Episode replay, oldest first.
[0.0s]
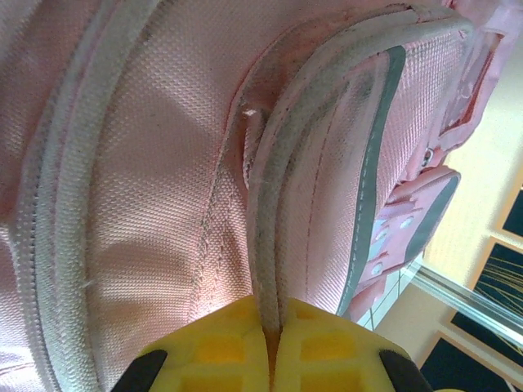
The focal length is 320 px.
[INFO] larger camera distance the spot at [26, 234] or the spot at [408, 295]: The spot at [408, 295].
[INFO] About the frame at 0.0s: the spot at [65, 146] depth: 7 cm.
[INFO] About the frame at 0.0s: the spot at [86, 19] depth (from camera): 7 cm.
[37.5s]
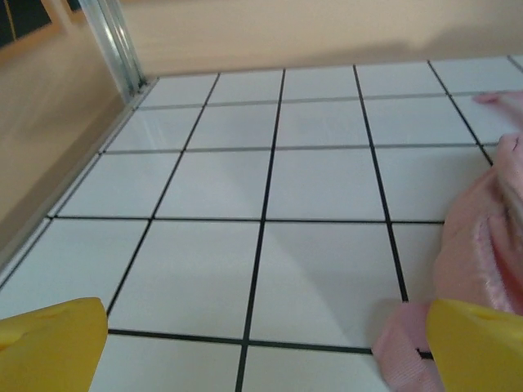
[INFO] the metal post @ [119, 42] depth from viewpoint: 50 cm.
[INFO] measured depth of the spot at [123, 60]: 52 cm.
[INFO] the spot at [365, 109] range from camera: 38 cm.
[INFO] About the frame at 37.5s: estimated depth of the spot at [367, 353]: 19 cm.
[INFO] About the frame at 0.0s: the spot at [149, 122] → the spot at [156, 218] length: 3 cm.
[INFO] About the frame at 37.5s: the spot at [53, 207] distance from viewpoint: 31 cm.
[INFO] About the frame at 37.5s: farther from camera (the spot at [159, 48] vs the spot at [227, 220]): The spot at [159, 48].
